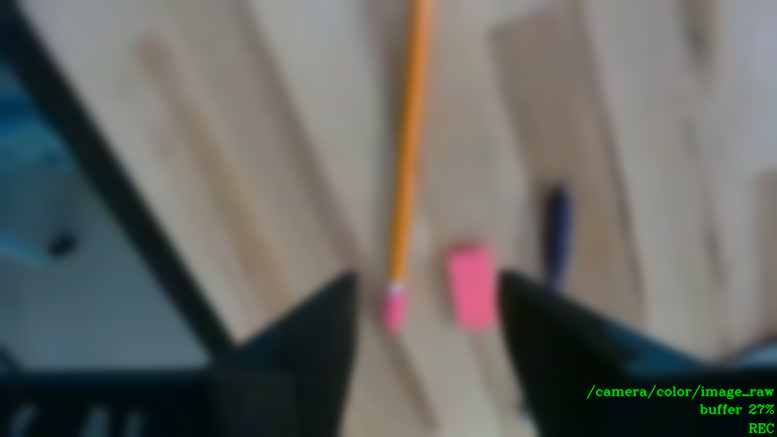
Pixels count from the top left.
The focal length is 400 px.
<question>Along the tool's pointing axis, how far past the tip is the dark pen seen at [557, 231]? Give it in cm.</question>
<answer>Only counting the approach direction, the dark pen seen at [557, 231] is forward of the fingertip plane by 8.2 cm.</answer>
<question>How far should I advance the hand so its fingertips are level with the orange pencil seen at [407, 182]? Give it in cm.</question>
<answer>To be level with the orange pencil seen at [407, 182], the gripper must still advance 8.6 cm.</answer>
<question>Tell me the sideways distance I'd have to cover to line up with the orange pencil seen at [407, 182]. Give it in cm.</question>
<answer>The left/right gap between the gripper fingers and the orange pencil seen at [407, 182] measures 0.6 cm left.</answer>
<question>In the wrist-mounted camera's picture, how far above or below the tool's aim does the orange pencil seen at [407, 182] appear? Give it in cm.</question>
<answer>In the gripper's frame, the orange pencil seen at [407, 182] sits relative to its pointing line, up or down, at 0.6 cm up.</answer>
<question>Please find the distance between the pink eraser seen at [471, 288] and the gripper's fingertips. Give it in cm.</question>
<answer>The gap from the gripper tips to the pink eraser seen at [471, 288] is around 10.1 cm.</answer>
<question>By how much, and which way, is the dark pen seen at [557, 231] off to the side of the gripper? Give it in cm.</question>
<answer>To be in line with the dark pen seen at [557, 231], the fingertips should slide 6.8 cm right.</answer>
